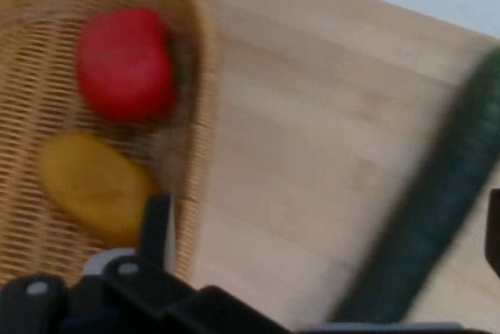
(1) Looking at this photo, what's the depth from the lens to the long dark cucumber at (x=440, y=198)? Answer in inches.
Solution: 15.9 in
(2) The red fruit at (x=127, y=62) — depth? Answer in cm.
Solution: 42.8 cm
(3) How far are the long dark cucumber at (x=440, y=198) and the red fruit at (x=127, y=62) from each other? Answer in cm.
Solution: 19.9 cm
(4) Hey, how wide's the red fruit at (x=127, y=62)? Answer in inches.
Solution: 2.4 in
